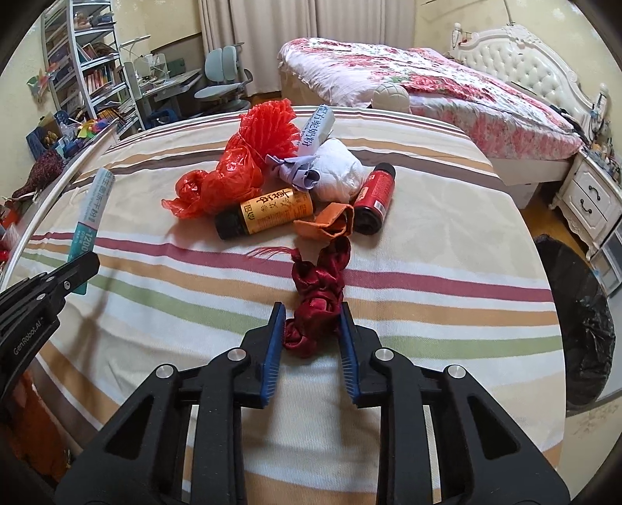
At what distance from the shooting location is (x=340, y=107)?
337 mm

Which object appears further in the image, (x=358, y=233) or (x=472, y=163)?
(x=472, y=163)

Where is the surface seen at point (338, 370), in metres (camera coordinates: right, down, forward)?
(0.013, 0.060, 0.109)

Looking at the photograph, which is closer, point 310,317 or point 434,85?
point 310,317

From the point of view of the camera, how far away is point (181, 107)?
2.048 metres

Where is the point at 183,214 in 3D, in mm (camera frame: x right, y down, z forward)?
(-95, -27, 159)

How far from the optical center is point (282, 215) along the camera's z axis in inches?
6.32

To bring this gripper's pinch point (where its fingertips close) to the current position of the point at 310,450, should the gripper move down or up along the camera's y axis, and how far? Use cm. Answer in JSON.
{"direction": "down", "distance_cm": 5.6}

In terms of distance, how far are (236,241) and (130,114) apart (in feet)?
6.274

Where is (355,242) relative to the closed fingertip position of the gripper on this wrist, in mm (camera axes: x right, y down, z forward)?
(28, -42, 30)

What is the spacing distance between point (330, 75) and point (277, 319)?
799mm

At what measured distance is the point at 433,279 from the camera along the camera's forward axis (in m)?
0.138

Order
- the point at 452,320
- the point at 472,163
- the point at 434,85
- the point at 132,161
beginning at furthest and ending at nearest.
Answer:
the point at 434,85 → the point at 132,161 → the point at 472,163 → the point at 452,320

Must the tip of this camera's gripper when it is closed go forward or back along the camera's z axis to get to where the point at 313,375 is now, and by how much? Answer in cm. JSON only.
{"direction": "back", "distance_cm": 2.2}

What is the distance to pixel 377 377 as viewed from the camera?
69 mm

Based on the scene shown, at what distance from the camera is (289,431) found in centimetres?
8.9

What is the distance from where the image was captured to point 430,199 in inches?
7.29

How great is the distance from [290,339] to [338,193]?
10.3 centimetres

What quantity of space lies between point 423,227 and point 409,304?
0.221 ft

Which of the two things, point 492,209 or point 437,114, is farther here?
point 437,114

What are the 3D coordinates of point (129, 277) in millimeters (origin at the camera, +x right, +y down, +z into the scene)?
(-144, 21, 149)

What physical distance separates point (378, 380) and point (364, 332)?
27 mm

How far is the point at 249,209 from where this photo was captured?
15.4cm

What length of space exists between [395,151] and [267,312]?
0.215 metres

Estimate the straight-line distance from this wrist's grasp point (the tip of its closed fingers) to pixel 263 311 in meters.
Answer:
0.029

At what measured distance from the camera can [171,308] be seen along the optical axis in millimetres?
133

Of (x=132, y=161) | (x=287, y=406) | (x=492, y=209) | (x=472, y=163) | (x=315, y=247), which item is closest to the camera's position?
(x=287, y=406)
